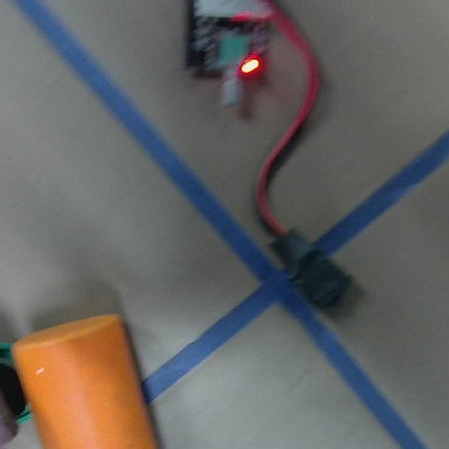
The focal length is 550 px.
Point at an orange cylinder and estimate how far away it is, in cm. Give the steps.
Location: (78, 373)
Opposite edges: (41, 440), (146, 407)
Apparent span = sqrt((146 - 41)^2 + (440 - 407)^2) = 110 px
True span ≈ 4.5 cm
Distance from the camera = focal length * true span / apparent span = 550 * 4.5 / 110 = 22.5 cm
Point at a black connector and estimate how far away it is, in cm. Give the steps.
Location: (321, 281)
Opposite edges: (276, 240), (341, 299)
Apparent span = sqrt((341 - 276)^2 + (299 - 240)^2) = 88 px
True span ≈ 3.8 cm
Distance from the camera = focal length * true span / apparent span = 550 * 3.8 / 88 = 23.8 cm
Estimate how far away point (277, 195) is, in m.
0.250
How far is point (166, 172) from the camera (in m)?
0.249
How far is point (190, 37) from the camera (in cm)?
23.5
